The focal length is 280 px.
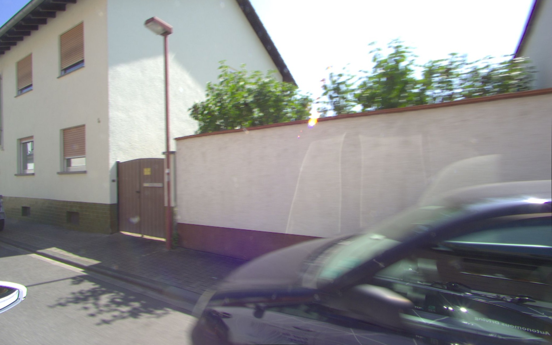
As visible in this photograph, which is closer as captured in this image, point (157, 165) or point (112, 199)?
point (157, 165)

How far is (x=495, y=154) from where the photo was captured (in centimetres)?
317

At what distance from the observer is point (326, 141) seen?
4211 mm

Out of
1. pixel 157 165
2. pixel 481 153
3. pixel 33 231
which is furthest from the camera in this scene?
pixel 33 231

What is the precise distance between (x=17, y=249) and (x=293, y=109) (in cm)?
800

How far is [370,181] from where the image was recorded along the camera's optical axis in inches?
153

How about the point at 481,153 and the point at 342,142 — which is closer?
the point at 481,153

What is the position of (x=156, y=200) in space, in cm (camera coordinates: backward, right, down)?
(-650, -277, 51)

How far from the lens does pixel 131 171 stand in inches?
277

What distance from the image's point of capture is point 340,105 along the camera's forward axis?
4.73 m

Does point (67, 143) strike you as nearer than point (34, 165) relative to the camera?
Yes

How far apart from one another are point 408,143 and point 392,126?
1.01 feet

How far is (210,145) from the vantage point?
17.6ft

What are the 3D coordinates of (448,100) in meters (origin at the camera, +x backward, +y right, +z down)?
(-4.05, 2.47, -1.07)

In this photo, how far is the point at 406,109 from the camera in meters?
3.58

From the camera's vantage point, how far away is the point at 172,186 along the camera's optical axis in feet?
19.4

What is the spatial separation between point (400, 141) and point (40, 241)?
819 cm

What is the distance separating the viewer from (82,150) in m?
8.19

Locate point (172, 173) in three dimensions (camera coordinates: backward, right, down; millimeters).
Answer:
(-5894, -2159, -78)

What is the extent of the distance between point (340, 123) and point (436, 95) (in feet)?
4.86

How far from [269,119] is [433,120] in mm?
2529

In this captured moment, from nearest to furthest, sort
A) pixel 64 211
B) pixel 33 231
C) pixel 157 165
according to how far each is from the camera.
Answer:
pixel 157 165, pixel 33 231, pixel 64 211

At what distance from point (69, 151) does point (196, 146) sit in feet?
18.3
